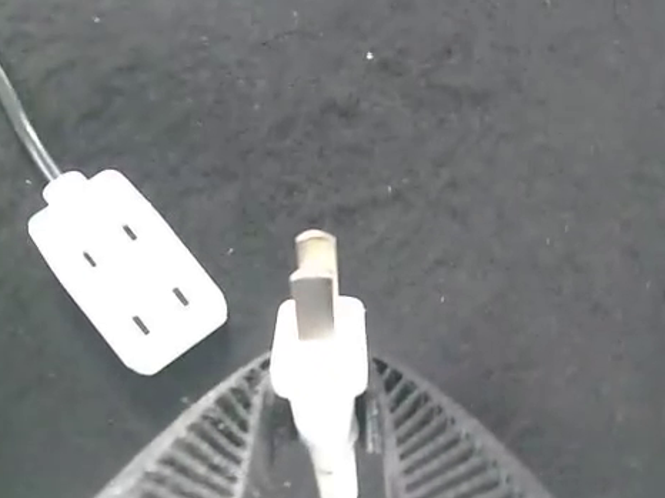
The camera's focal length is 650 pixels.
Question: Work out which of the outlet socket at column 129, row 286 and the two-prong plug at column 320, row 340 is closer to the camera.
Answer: The two-prong plug

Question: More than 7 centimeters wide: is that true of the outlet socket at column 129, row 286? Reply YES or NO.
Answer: NO

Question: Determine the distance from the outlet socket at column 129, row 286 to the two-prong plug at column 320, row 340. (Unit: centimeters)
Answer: About 7.9 centimeters

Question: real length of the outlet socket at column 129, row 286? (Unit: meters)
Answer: About 0.059 meters

